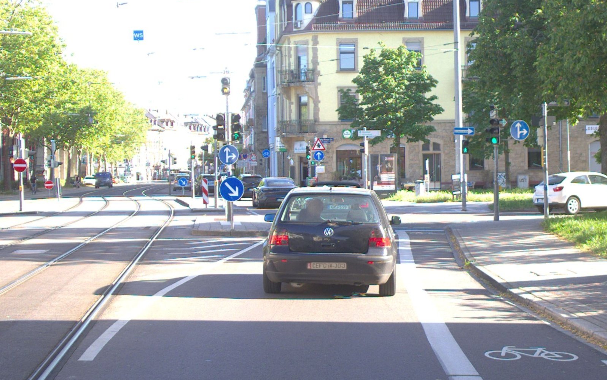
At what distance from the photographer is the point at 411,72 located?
7750 cm

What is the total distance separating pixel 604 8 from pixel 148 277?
1005 centimetres

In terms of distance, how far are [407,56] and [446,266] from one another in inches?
2224

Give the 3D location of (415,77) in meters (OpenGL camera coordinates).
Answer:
(6.69, 6.65, -77.80)

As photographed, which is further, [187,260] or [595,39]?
[595,39]

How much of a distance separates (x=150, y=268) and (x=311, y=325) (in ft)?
26.2

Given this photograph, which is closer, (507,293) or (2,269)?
(507,293)

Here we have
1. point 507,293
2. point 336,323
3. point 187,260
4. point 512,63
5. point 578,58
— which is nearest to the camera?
point 336,323

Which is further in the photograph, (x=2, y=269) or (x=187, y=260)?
(x=187, y=260)

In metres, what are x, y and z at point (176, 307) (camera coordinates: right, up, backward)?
(-1.47, -1.35, -15.13)

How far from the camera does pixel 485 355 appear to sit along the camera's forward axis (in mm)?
11312

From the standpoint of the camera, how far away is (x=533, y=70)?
32.4 meters

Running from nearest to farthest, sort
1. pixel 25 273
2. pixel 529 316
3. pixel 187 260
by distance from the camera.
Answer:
pixel 529 316 → pixel 25 273 → pixel 187 260

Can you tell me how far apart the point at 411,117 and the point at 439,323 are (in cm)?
6328

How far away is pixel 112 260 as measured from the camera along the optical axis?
22.8 meters

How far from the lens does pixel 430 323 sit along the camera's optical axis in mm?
13800

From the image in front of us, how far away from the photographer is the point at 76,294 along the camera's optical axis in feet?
54.5

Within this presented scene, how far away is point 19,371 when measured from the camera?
10.2 metres

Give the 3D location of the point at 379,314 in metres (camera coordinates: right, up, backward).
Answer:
(0.85, -1.38, -14.57)

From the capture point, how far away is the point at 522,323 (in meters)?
13.8

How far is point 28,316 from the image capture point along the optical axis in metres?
14.0

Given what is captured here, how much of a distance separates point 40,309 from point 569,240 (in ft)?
49.0

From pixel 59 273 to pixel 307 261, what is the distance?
19.6 feet
